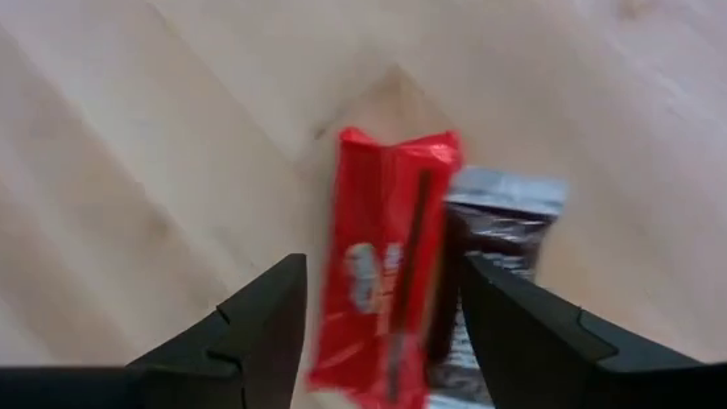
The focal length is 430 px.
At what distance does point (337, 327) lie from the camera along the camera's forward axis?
0.123m

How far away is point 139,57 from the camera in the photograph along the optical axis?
0.143 metres

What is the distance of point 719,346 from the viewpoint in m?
0.119

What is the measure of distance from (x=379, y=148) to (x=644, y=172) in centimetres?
7.3

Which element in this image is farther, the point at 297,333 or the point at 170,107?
the point at 170,107

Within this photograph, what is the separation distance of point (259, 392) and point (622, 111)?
0.378ft

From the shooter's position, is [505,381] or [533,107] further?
[533,107]

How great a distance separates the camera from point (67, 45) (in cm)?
14.8

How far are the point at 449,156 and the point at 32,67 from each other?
5.99 inches

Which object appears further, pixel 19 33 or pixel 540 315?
pixel 19 33

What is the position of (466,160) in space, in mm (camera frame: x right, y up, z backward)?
(30, 13, -126)

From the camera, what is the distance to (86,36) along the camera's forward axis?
5.74 inches

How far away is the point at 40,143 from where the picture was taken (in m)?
0.153

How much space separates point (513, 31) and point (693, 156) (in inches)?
2.31

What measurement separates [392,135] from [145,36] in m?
0.090

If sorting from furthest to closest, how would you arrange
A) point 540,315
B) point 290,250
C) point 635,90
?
point 290,250 > point 635,90 > point 540,315

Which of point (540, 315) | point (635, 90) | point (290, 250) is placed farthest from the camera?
point (290, 250)

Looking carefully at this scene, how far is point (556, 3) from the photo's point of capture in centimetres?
11.8

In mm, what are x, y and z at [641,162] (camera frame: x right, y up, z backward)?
(76, 11, -118)

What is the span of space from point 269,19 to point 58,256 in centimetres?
11.7

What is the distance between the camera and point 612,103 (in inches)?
4.64

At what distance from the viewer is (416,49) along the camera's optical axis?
126 mm

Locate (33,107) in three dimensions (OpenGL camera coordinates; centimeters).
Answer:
(-12.1, 3.5, -15.3)
